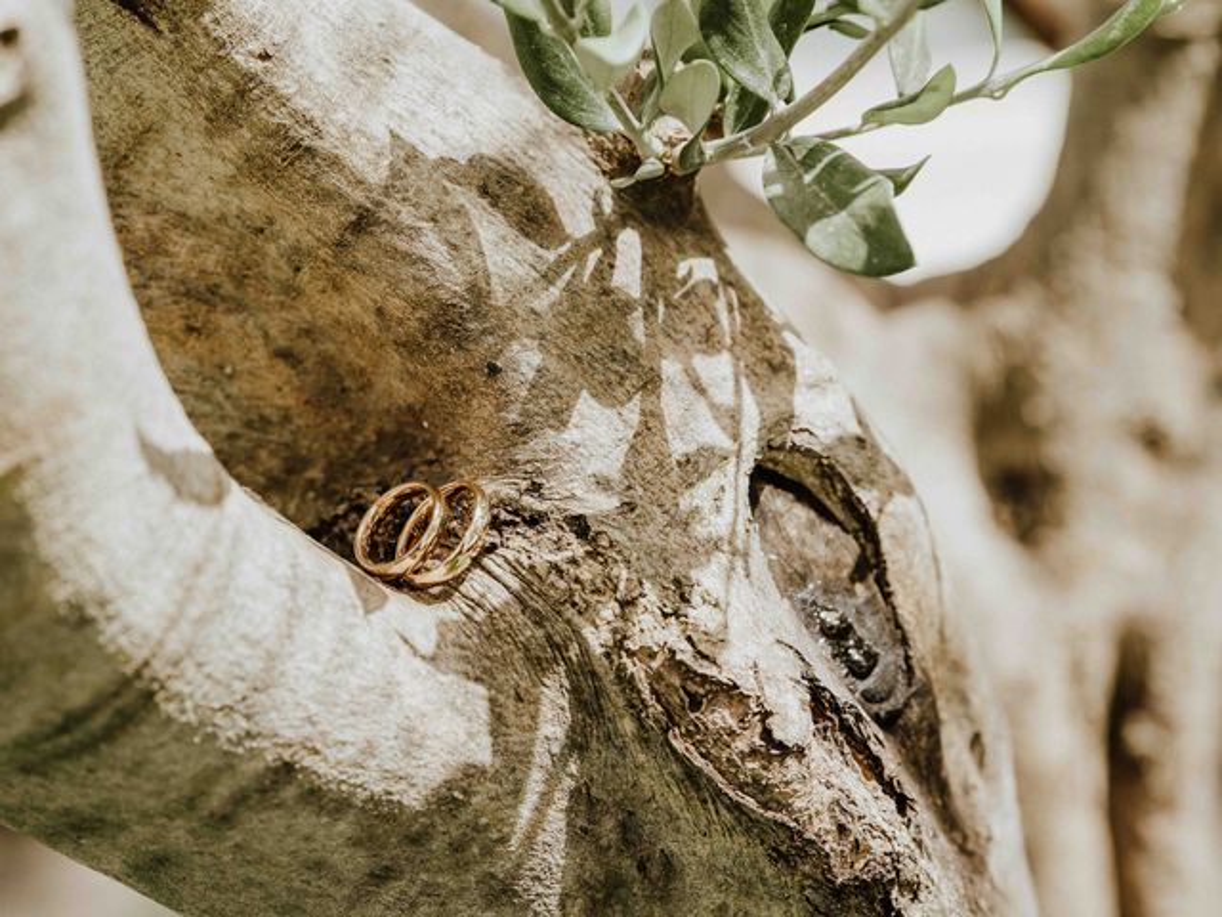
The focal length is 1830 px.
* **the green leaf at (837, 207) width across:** 2.1 centimeters
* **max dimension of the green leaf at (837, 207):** 3.8 centimeters
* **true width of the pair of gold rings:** 3.1 centimeters
